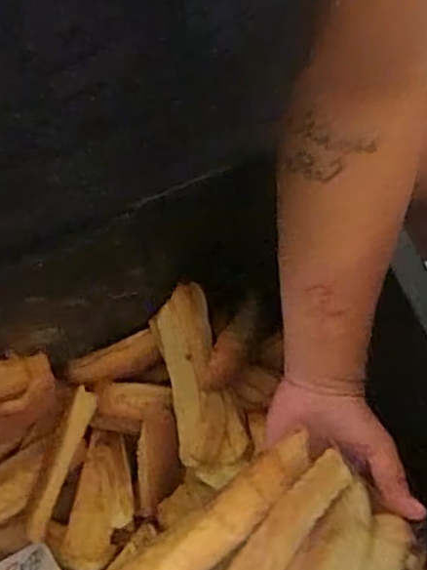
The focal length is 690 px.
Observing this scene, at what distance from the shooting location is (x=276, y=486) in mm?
372

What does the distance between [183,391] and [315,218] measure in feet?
0.77

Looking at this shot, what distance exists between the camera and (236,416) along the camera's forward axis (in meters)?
0.56

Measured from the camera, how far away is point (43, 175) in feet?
1.12

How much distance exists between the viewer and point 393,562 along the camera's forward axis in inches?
15.02

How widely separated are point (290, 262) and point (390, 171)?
8.4 cm

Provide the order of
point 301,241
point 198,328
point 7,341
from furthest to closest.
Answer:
point 198,328
point 7,341
point 301,241

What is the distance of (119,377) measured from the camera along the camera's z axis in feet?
2.01

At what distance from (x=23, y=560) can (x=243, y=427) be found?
0.22 meters

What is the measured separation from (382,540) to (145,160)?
0.24m

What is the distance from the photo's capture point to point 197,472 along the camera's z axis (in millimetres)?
576

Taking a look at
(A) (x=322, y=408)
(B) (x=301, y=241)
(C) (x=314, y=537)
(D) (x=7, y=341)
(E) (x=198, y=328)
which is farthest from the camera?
(E) (x=198, y=328)

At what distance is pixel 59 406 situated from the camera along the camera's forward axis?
0.60 metres

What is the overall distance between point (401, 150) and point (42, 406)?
393 millimetres

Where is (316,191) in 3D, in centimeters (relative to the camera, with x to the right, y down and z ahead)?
(5.6, -5.1, 38.1)

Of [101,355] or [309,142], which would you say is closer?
[309,142]

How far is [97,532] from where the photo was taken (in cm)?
58.9

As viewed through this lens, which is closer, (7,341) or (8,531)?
(7,341)

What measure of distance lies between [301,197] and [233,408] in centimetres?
23.0

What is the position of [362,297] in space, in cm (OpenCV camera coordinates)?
(8.7, 0.7, 40.7)

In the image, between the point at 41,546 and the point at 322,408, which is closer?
the point at 322,408

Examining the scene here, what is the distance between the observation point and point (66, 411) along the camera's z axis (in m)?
0.58

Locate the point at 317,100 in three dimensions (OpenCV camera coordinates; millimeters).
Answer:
(50, -89, 336)
